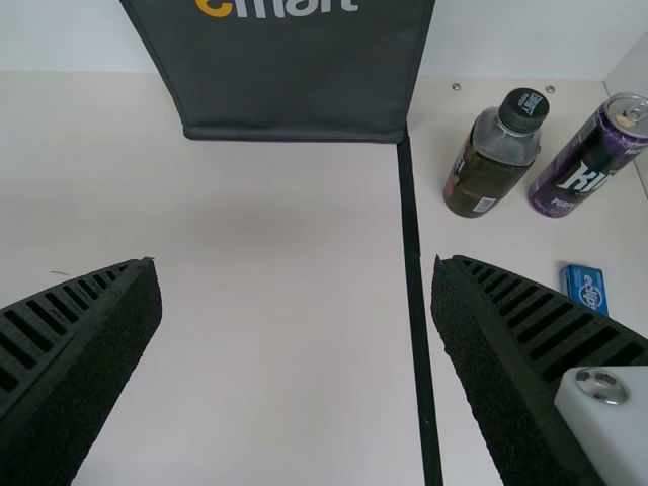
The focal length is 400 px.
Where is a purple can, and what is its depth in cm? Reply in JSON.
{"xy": [613, 137], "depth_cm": 37.3}
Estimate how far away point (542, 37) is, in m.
0.534
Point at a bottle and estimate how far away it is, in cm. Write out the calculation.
Position in the image: (500, 149)
Edges: (468, 137), (527, 168)
Apparent span = sqrt((527 - 468)**2 + (168 - 137)**2) = 67 px
Physical span ~ 6.5 cm
Depth = focal length * physical span / apparent span = 400 * 6.5 / 67 = 38.8 cm
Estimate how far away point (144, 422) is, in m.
0.395
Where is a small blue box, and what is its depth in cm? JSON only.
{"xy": [581, 282], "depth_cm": 43.9}
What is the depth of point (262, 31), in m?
0.397
